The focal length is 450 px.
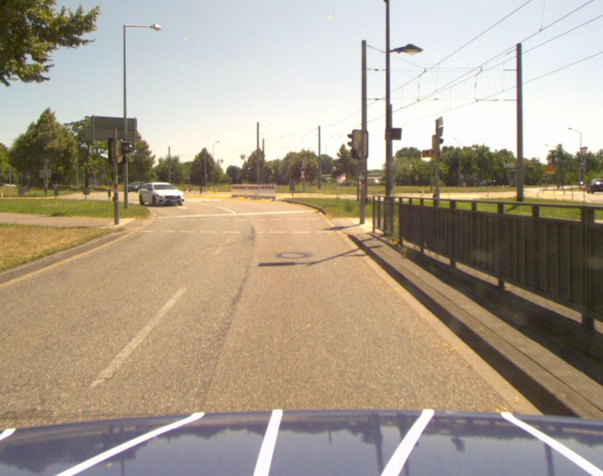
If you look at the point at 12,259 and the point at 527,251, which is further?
the point at 12,259

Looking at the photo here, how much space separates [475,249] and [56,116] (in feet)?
228

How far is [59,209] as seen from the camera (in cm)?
2359

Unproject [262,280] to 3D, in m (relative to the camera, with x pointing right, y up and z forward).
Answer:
(-0.66, -0.68, 7.46)

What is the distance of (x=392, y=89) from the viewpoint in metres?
10.0

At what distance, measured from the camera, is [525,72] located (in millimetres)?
22873

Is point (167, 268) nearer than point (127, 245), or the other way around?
point (167, 268)

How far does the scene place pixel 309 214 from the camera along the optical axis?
19027 mm

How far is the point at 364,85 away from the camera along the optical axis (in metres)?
22.5

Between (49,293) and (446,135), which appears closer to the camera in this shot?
(49,293)

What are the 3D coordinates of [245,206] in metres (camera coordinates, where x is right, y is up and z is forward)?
(-3.23, 1.83, 24.97)

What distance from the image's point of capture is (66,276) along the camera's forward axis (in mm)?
8002

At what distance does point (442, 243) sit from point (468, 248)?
3.12ft

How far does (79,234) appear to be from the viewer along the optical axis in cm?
1331

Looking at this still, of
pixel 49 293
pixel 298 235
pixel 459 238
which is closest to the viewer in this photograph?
pixel 459 238

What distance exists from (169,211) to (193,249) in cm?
1282

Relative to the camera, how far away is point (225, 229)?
14.9 meters

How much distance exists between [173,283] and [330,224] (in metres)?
8.89

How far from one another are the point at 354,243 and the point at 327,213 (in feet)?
24.1

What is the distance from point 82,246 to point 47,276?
251 cm

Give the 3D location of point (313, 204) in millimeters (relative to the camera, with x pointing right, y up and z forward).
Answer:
(516, 1707, 22297)

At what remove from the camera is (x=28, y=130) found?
5768 centimetres

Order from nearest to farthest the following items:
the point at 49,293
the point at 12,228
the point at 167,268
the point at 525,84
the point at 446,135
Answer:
the point at 49,293
the point at 167,268
the point at 446,135
the point at 12,228
the point at 525,84
